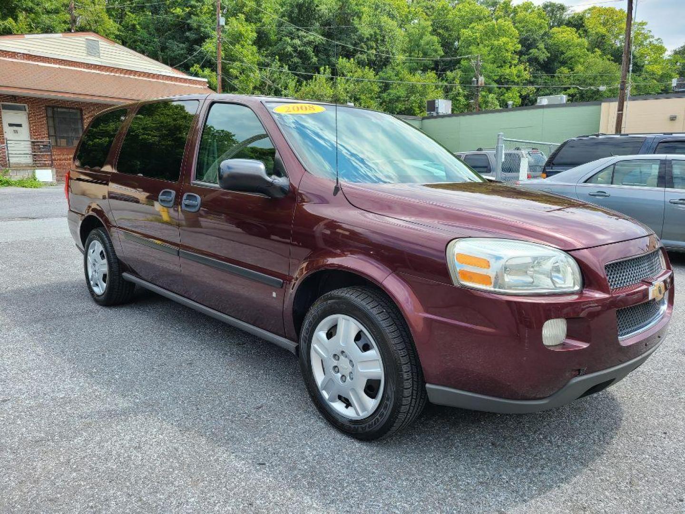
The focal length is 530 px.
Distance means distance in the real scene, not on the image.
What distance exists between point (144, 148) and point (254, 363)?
6.44 feet

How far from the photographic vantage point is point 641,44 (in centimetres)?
7038

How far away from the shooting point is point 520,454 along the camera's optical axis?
2.57m

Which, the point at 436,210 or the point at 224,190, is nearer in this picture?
the point at 436,210

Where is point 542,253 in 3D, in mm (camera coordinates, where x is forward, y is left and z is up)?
(2230, -837, 15)

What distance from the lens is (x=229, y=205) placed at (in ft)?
10.8

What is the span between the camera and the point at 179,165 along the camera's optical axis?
12.4 ft

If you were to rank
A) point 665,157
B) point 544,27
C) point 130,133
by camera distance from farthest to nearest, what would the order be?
point 544,27 → point 665,157 → point 130,133

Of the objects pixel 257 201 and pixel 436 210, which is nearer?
pixel 436 210

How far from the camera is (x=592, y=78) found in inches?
2670

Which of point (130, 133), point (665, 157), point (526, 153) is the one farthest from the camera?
point (526, 153)

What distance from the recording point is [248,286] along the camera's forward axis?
10.6 feet

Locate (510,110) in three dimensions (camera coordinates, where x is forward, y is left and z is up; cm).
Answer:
(3309, -1043, 911)

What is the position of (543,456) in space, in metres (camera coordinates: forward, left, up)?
(2.55, -0.96, -0.95)

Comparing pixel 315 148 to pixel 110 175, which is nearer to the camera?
pixel 315 148

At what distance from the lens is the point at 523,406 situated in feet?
7.43

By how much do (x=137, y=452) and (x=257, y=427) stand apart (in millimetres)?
585

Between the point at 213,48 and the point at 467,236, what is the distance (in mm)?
43565

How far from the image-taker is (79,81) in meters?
24.9

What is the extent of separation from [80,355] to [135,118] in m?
2.04

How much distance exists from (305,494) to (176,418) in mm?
969

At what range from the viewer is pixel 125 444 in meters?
2.60

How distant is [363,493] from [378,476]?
15 cm
